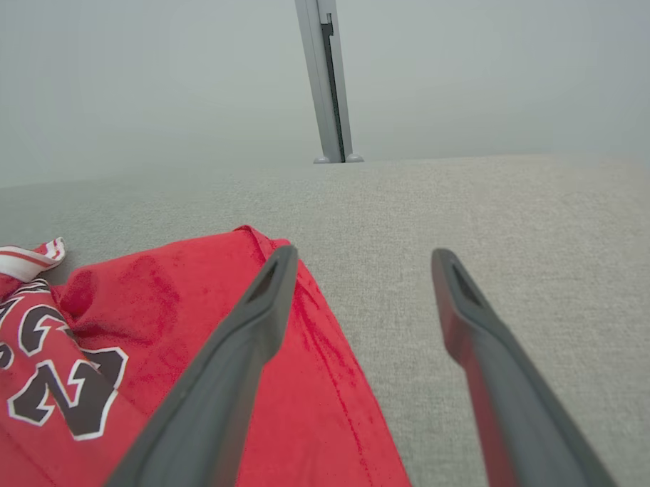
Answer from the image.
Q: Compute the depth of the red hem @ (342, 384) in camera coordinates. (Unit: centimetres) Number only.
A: 19.6
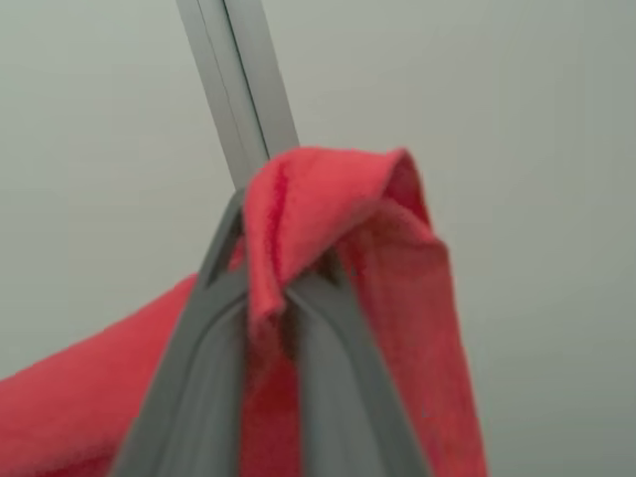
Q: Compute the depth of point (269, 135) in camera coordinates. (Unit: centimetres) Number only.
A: 46.1
